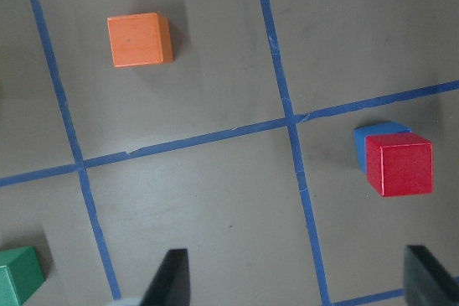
The red block near x=399, y=158 narrower than 98 mm? Reply YES or NO. Answer: YES
Moving the red block near x=399, y=158 toward the green block near x=18, y=275: is that a move to the left or to the right in this view? Answer: left
I need the image direction: is the green block near x=18, y=275 up or down from the blue block near x=391, y=127 in this shot? Answer: down
Given that the blue block near x=391, y=127 won't move, must the green block near x=18, y=275 go left or right to reach it? Answer: right
Should the red block near x=399, y=158 go down or up in the frame in order to reach the green block near x=18, y=275? Answer: down
